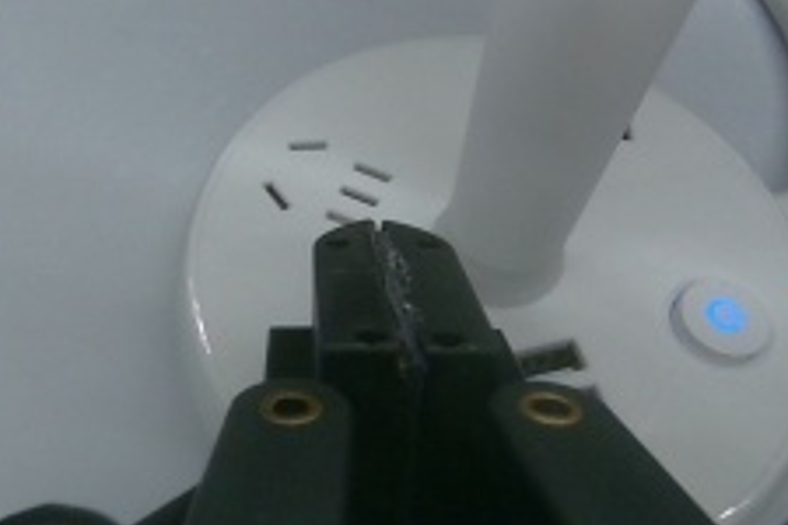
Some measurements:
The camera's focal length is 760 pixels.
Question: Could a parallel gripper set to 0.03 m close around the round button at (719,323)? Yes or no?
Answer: yes

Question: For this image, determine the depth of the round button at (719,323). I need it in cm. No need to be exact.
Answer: 13

